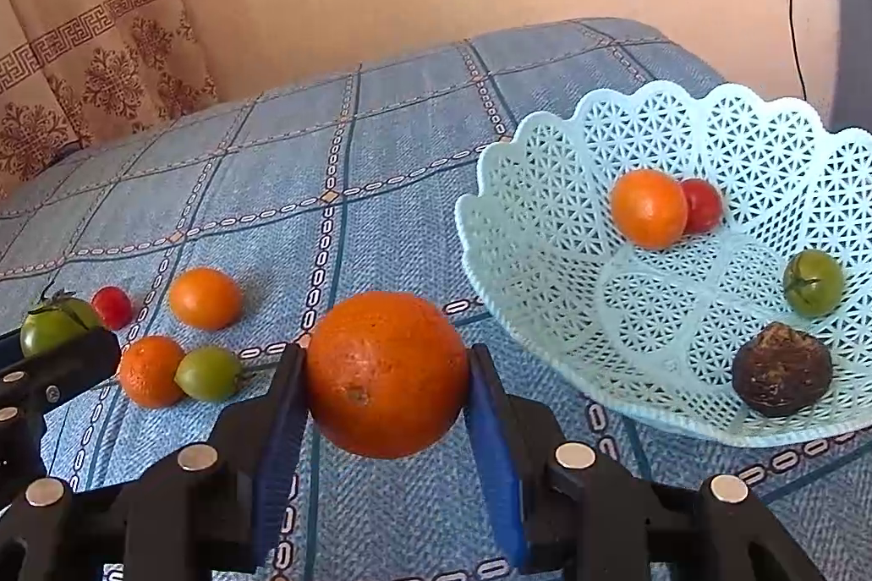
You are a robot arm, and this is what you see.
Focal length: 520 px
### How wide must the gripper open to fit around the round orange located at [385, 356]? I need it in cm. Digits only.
3.5

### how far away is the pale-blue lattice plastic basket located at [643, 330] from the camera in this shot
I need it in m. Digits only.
0.194

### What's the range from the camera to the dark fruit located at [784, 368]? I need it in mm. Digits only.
127

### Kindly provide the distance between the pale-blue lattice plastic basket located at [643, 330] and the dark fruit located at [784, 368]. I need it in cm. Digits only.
7.1

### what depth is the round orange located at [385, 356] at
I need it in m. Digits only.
0.105

